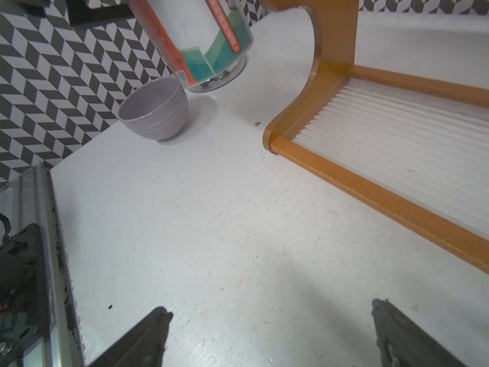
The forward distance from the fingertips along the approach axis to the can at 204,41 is 15.0 centimeters.
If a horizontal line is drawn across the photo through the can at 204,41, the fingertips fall below it.
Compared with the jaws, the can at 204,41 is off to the left.
